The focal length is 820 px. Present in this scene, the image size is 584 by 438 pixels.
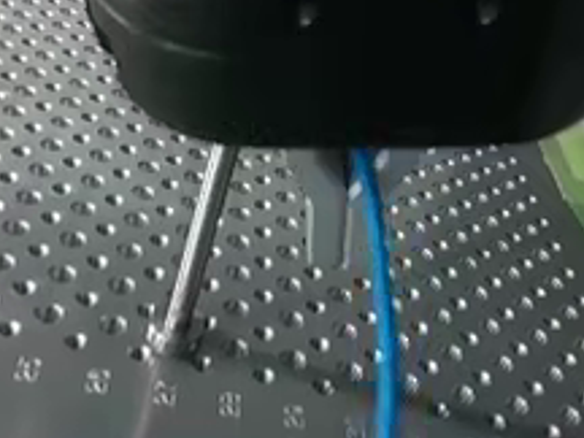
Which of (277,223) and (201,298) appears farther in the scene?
(277,223)

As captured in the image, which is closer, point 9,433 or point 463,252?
point 9,433

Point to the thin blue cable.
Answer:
[379,309]

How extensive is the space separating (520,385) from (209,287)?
0.116 m

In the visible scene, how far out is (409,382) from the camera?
0.280 metres

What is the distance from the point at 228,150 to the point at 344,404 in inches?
3.68

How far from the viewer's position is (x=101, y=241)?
0.961 ft

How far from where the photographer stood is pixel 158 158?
35.1 centimetres

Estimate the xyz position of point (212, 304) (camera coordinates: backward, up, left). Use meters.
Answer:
(-0.283, -0.029, 0.027)

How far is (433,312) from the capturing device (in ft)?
1.039

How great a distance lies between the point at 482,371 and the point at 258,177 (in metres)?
0.129

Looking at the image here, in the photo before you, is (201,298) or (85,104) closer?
(201,298)

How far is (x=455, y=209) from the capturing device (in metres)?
0.388

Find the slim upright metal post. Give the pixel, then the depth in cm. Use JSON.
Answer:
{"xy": [190, 250], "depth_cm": 24.2}

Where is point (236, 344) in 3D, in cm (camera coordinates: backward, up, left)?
(-27.2, -4.2, 1.8)

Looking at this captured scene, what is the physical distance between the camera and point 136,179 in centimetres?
33.2

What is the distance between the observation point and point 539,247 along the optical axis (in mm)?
380

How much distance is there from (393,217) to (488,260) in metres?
0.045

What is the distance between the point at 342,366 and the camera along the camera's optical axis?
10.90 inches
